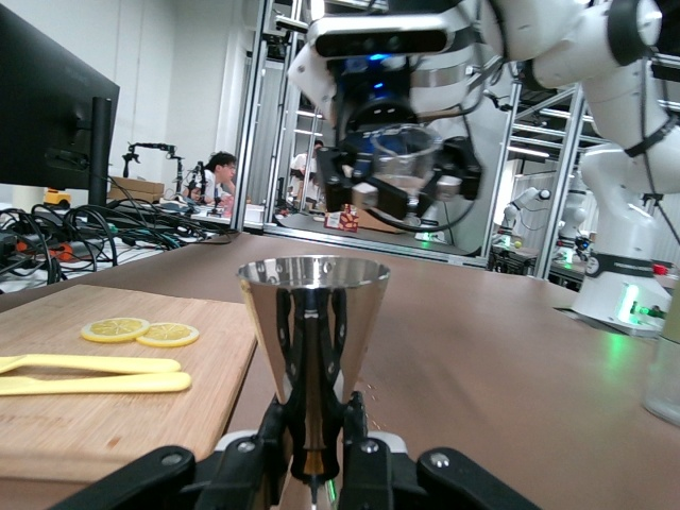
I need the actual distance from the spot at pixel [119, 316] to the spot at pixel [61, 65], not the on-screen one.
785mm
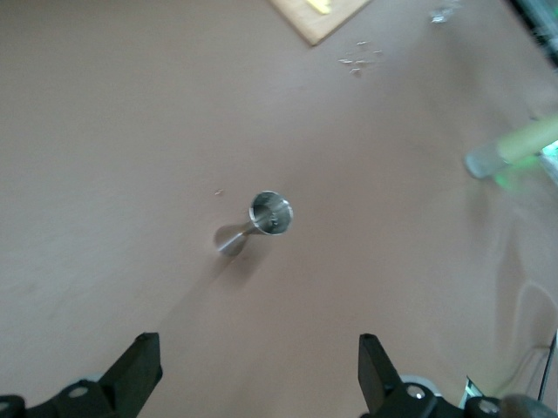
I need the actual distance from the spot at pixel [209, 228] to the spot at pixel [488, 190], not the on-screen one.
730mm
